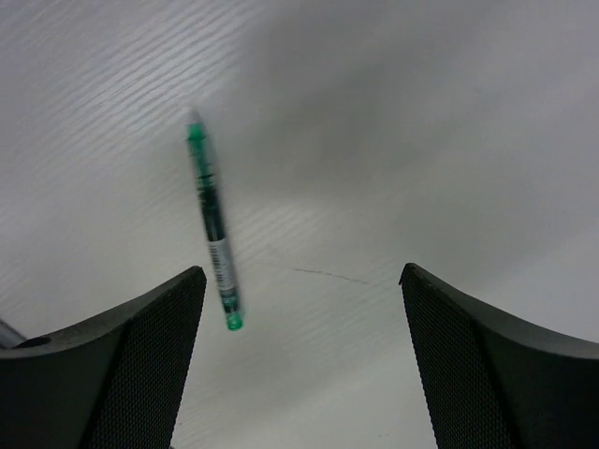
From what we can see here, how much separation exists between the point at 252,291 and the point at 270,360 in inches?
2.15

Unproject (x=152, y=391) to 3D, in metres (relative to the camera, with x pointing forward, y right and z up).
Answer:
(0.099, -0.042, -0.045)

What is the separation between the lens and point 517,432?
7.1 cm

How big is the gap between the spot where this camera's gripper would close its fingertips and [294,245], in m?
0.06

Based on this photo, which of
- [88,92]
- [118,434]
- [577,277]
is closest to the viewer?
[118,434]

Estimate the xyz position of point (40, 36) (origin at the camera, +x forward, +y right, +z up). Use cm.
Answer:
(15.0, -10.9, 7.8)

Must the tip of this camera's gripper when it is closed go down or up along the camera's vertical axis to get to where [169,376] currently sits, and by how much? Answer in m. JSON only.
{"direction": "down", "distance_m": 0.027}

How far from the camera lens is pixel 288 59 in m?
0.16

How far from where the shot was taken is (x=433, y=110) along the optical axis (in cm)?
18.1

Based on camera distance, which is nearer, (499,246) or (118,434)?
(118,434)

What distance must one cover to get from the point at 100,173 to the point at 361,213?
5.23 inches

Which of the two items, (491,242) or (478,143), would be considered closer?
(478,143)

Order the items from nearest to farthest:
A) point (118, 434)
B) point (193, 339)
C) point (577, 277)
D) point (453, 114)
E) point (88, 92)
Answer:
1. point (118, 434)
2. point (193, 339)
3. point (88, 92)
4. point (453, 114)
5. point (577, 277)

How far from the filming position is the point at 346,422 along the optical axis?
269 millimetres

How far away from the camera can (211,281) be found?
8.13 inches

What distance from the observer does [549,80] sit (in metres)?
0.18

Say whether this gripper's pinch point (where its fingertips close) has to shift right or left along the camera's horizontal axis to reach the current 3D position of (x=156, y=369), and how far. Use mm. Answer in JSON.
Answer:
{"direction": "left", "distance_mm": 40}

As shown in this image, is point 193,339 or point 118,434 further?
point 193,339

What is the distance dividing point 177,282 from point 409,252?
13.8 centimetres

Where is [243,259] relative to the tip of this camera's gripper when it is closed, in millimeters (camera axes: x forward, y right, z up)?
(54, -32, 0)

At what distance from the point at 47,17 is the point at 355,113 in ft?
0.45

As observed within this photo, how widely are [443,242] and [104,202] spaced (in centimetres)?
18.4

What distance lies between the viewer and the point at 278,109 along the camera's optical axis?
0.567 ft

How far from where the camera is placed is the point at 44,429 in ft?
0.21

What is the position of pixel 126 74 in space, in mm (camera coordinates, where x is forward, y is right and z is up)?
(159, -78, 67)

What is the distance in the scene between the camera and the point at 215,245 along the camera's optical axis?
190mm

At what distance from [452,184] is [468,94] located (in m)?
0.05
